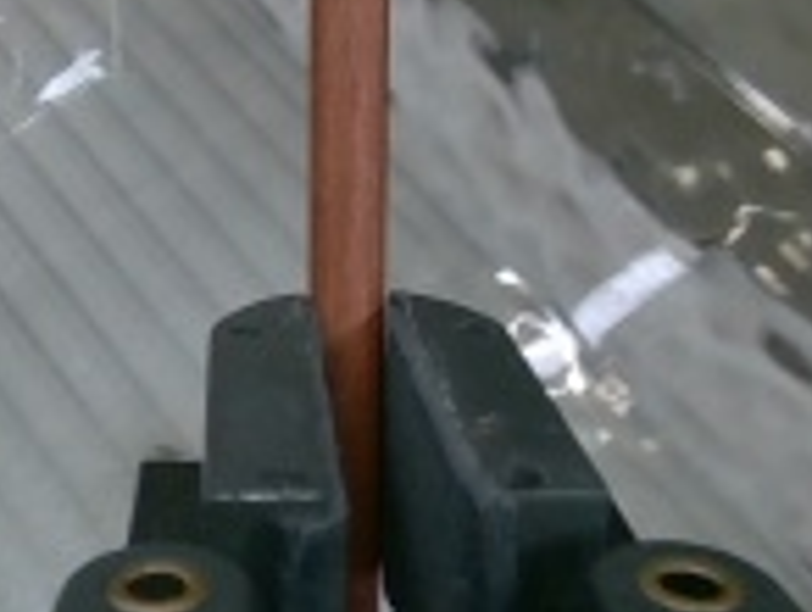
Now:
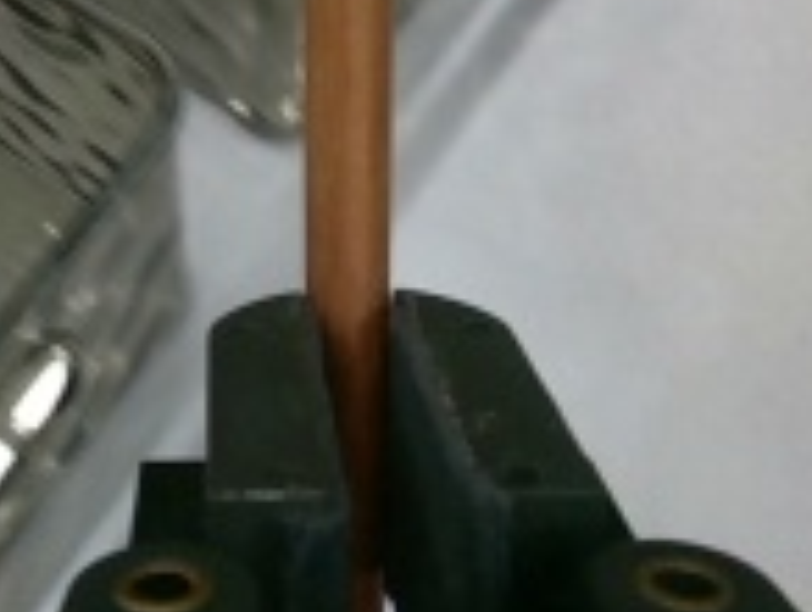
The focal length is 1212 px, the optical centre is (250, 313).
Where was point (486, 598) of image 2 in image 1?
on the gripper
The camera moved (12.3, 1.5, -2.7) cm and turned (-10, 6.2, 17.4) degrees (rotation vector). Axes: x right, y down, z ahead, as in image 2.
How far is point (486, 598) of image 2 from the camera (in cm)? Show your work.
In image 1: it moves with the camera, so can't triangulate
Depth ≈ 7.3 cm
